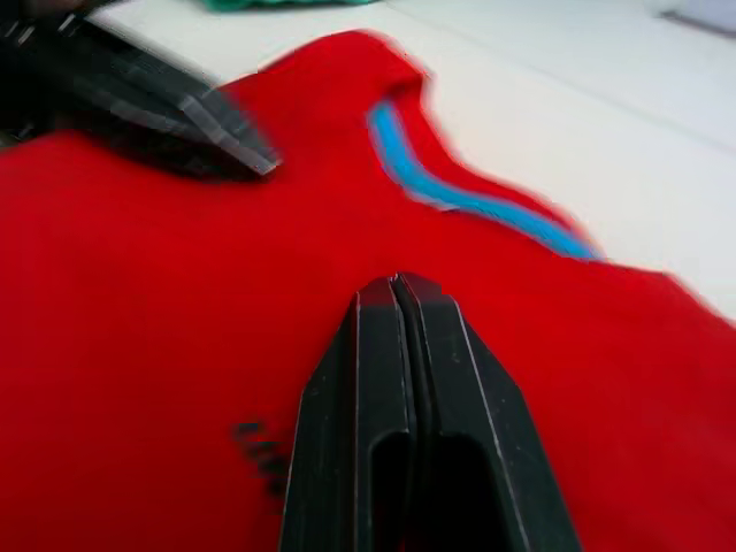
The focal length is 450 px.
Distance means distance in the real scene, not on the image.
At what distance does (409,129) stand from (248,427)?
121mm

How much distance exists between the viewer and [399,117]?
0.161m

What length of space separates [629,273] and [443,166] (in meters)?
0.067

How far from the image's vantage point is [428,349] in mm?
63

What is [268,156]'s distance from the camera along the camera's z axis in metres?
0.126

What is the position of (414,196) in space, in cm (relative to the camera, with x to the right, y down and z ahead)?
(1.4, -2.3, 13.6)

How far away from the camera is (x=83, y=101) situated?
0.378 ft

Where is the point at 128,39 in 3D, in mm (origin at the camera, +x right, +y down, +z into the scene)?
(-66, -65, 123)

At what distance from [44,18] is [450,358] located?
139 millimetres

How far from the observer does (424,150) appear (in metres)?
0.155

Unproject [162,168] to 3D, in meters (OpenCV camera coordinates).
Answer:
(-0.059, -0.030, 0.127)

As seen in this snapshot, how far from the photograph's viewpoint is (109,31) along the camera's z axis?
0.402 feet

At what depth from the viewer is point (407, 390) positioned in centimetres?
6.0

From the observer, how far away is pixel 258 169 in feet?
0.407

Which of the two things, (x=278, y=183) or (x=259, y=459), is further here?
(x=278, y=183)

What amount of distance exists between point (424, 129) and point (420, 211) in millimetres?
48

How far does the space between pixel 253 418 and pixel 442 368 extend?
33 mm

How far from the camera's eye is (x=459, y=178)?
149mm

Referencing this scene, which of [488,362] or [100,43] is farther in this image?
[100,43]

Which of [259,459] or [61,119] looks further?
[61,119]

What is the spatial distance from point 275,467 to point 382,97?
5.26 inches
